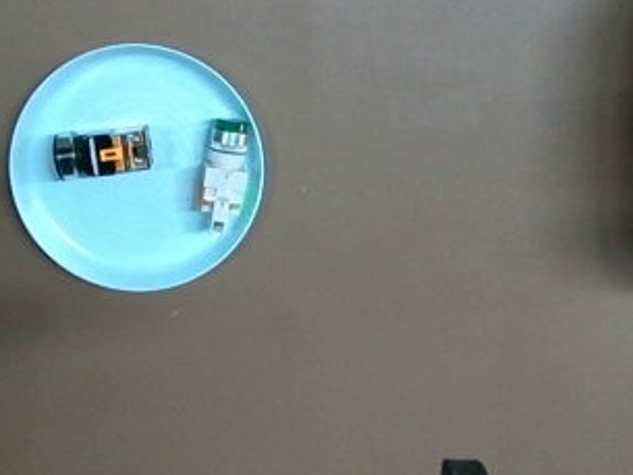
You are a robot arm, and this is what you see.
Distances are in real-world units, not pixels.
* **dist the point at column 505, row 276 to the point at column 287, row 266:** 176 mm
* **the point at column 544, row 372 depth:** 688 mm
* **distance to the point at column 505, row 276 minus distance to the point at column 223, row 1:** 89 mm
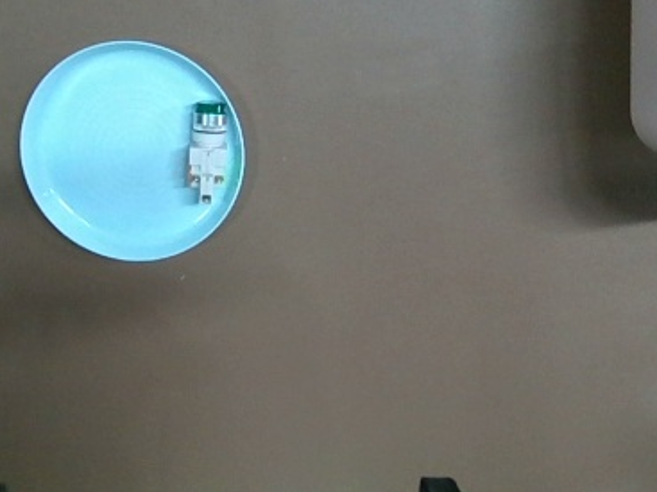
* **dist the point at column 396, row 378 to the point at column 355, row 22:** 327 mm
* **the point at column 355, row 22 depth:** 559 mm
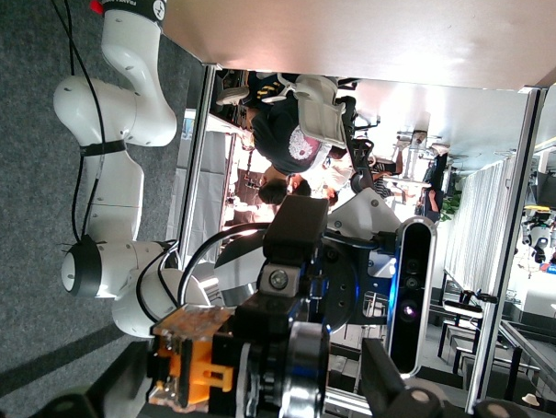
* **dist the point at column 190, row 376 to the point at column 283, row 388:** 37 mm
* **the point at column 175, row 396 depth:** 140 mm
